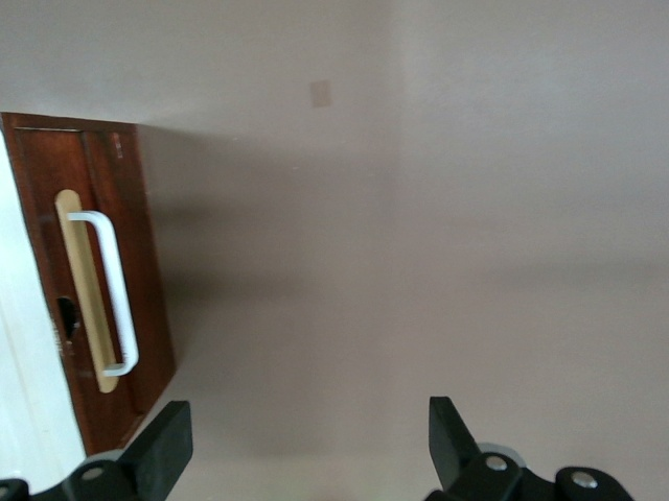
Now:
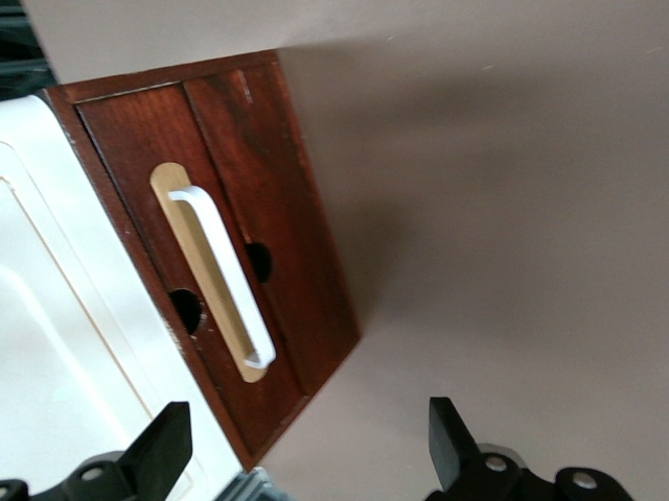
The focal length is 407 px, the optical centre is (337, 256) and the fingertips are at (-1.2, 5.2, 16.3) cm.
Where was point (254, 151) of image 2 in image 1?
[120, 195]
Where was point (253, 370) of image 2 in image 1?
[110, 379]
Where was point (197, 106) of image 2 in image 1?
[89, 152]
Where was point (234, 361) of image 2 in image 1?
[95, 371]
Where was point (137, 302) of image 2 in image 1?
[35, 301]
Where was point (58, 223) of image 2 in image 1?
out of view
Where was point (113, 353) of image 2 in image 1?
[13, 347]
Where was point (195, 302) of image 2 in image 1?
[73, 311]
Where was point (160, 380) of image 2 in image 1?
[41, 379]
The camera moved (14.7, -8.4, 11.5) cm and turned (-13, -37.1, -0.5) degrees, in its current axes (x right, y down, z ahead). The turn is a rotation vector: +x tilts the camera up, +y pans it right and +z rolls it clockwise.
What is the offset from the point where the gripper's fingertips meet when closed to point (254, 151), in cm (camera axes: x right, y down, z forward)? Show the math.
Same point in image 1: (120, 195)
Lens distortion: small
Corrected for the turn = (120, 195) rotated by (13, 37.1, 0.5) degrees = (400, 104)
Disparity in x = 400 - 254 = 146 px
Pixels from centre = 400 - 337 = 63 px
Depth = (focal length × move right - pixels from centre × move ahead) / disparity = (407 × 14.7 - 63 × 11.5) / 146 = (5982.9 - 724.5) / 146 = 5258.4 / 146 = 36.0 cm
Right of the camera = (x - centre x) × depth / focal length = (254 - 337) × 36.0 / 407 = -7.3 cm
Down from the camera = (y - centre y) × depth / focal length = (151 - 256) × 36.0 / 407 = -9.3 cm
From the fingertips = (right, down, depth) - fingertips = (-7.3, -9.3, 36.0) - (-1.2, 5.2, 16.3) = (-6.1, -14.5, 19.7) cm
Is that point where the fingertips would close? no
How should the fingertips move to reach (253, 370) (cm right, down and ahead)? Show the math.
Same point in image 1: (110, 379)
Lens distortion: small
Corrected for the turn = (110, 379) rotated by (13, 37.1, 0.5) degrees = (397, 271)
Disparity in x = 397 - 253 = 144 px
Pixels from centre = 397 - 337 = 60 px
Depth = (focal length × move right - pixels from centre × move ahead) / disparity = (407 × 14.7 - 60 × 11.5) / 144 = (5982.9 - 690) / 144 = 5292.9 / 144 = 36.8 cm
Right of the camera = (x - centre x) × depth / focal length = (253 - 337) × 36.8 / 407 = -7.6 cm
Down from the camera = (y - centre y) × depth / focal length = (370 - 256) × 36.8 / 407 = 10.3 cm
From the fingertips = (right, down, depth) - fingertips = (-7.6, 10.3, 36.8) - (-1.2, 5.2, 16.3) = (-6.4, 5.1, 20.5) cm
Is that point where the fingertips would close? no
